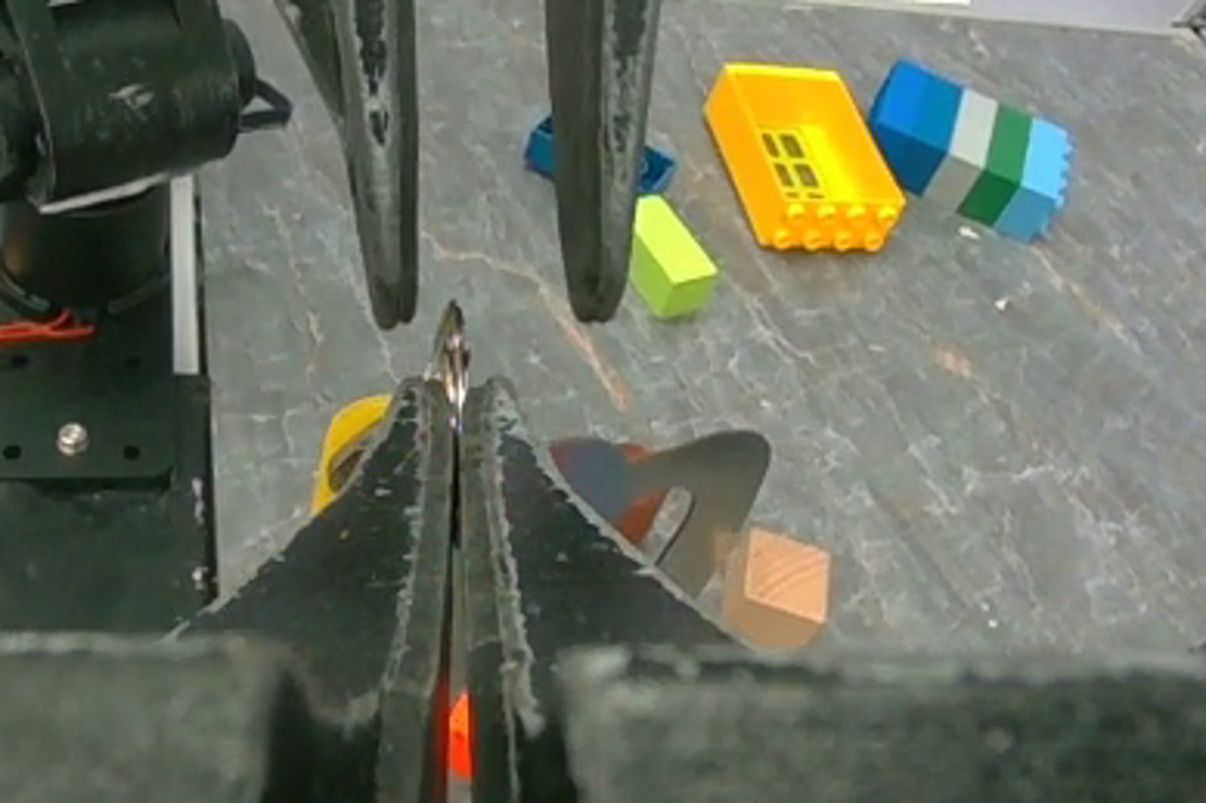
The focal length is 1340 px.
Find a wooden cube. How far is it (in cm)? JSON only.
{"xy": [776, 572], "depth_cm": 46.8}
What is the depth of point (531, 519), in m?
0.10
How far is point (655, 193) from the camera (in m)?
0.62
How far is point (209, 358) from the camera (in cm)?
51.7
